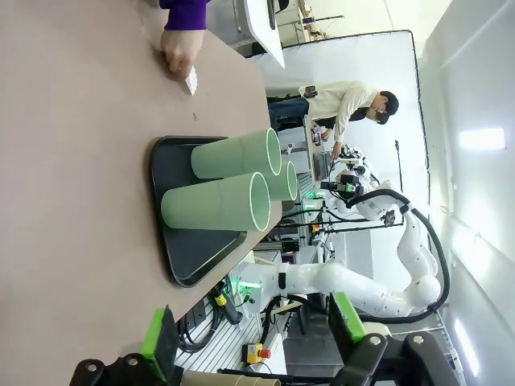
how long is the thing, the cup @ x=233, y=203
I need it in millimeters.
Around 164 millimeters.

